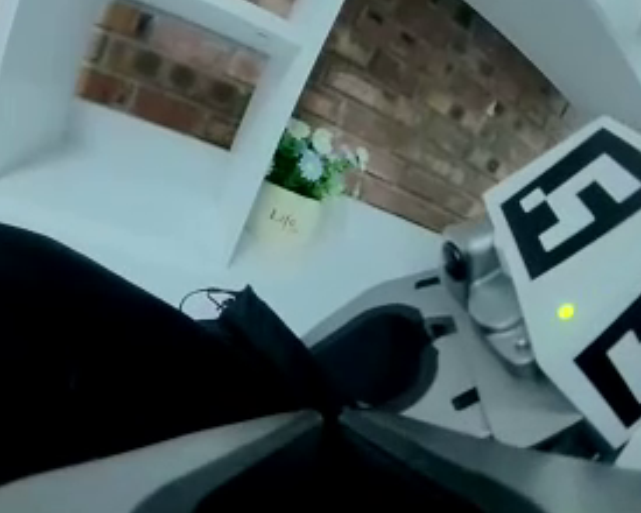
Pixel (78, 227) appears at a camera distance of 30.9cm.
The estimated depth of pixel (609, 266) from the camera is 7.4cm.
The Euclidean distance from pixel (609, 266) to pixel (78, 227) measures 39.2cm.
The estimated distance from pixel (430, 164) to pixel (453, 15) is 31.7cm.
